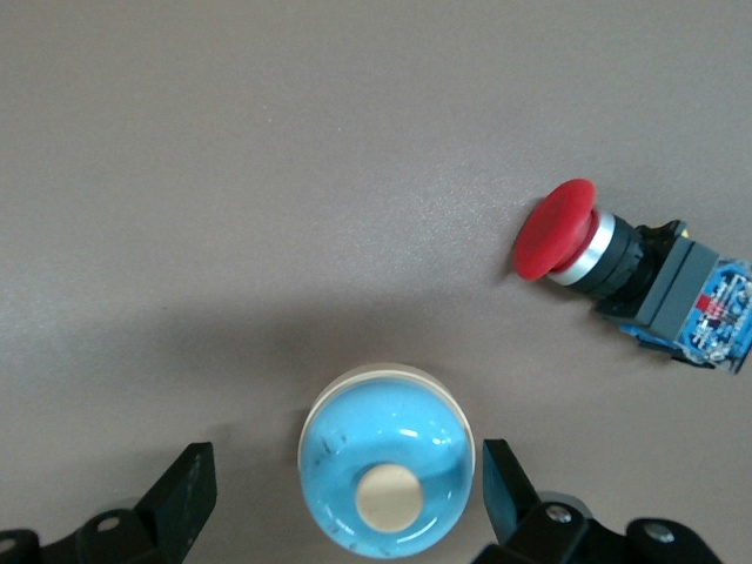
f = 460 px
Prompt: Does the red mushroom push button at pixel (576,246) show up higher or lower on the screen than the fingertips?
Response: In the image, the red mushroom push button at pixel (576,246) appears higher than the fingertips.

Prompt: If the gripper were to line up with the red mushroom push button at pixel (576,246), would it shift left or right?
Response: Going by the photo, right.

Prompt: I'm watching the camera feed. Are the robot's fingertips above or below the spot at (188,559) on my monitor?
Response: In the frame, the robot's fingertips are above the spot at (188,559).

